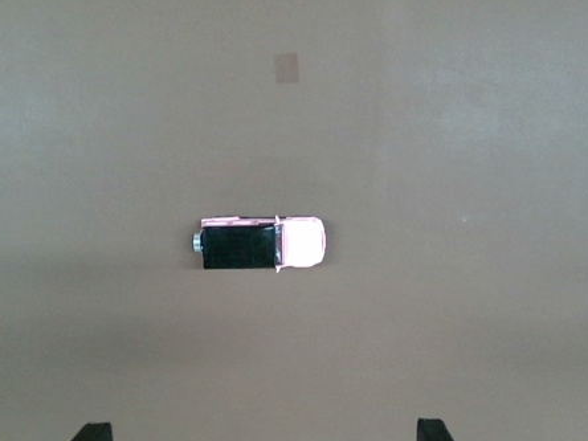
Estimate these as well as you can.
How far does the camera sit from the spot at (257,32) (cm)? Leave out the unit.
52.9

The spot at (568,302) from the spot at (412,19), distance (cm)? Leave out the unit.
35.1

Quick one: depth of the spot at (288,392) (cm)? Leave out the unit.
56.5

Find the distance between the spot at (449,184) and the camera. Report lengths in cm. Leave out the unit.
54.7

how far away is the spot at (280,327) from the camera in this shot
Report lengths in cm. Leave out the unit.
55.8

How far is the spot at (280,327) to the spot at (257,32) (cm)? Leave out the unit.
31.1

